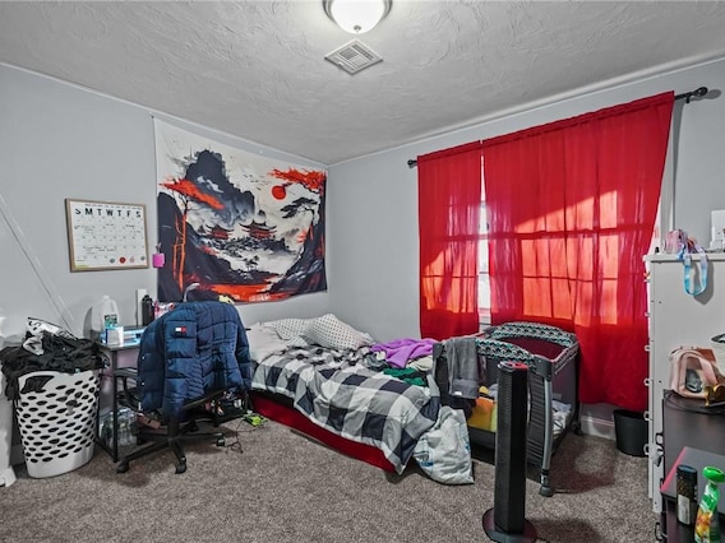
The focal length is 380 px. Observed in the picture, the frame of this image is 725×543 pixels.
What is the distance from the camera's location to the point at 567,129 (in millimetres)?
2917

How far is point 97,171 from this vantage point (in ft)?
8.95

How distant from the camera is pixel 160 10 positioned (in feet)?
6.14

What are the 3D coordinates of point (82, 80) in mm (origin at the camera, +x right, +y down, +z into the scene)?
(-1924, -1309, 2550)

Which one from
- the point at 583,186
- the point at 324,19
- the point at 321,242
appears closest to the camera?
the point at 324,19

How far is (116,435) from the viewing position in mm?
2353

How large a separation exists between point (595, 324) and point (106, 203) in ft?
12.0

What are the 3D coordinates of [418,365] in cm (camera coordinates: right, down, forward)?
(43, 74, 301)

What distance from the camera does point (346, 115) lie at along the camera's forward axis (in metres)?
3.19

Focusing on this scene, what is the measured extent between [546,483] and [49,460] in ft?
9.22

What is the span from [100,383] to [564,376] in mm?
3212

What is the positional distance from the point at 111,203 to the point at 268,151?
1660 millimetres

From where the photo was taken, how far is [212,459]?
2.41 metres

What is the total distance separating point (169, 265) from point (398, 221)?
2.22m

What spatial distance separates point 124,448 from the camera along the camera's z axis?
99.7 inches

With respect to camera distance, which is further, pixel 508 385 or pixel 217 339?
pixel 217 339

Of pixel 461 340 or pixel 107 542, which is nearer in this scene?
pixel 107 542

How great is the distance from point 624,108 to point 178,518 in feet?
11.9

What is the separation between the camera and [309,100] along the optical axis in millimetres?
2895

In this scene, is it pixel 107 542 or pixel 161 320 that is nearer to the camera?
pixel 107 542

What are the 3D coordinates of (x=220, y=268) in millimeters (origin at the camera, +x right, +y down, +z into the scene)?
(-1327, -30, 3505)

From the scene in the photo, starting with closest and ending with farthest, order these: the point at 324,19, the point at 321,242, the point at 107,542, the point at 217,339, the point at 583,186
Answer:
the point at 107,542, the point at 324,19, the point at 217,339, the point at 583,186, the point at 321,242

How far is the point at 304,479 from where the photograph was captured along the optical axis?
7.22 feet
